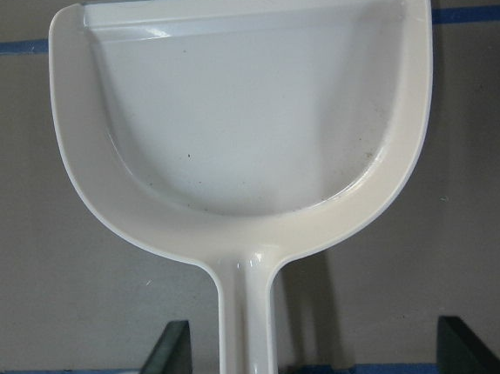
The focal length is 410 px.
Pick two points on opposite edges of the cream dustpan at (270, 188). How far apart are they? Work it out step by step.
Physical span ≈ 17.5 cm
Edges: (87, 205), (408, 176)
Span in pixels = √((408 - 87)² + (205 - 176)²) = 322 px
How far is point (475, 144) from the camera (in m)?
0.264
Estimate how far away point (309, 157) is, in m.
0.270
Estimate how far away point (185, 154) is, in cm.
27.4
